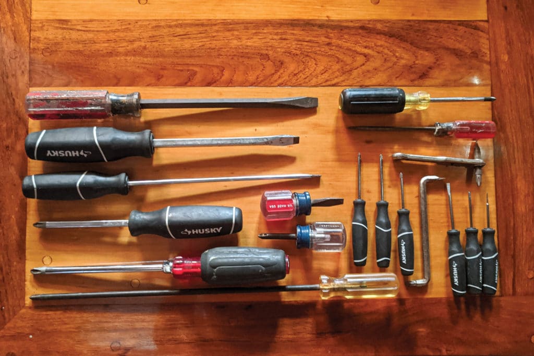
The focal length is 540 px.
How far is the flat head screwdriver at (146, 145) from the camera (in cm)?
55.3
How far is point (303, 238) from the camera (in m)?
0.566
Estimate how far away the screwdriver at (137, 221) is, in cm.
54.6
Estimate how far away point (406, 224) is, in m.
0.574
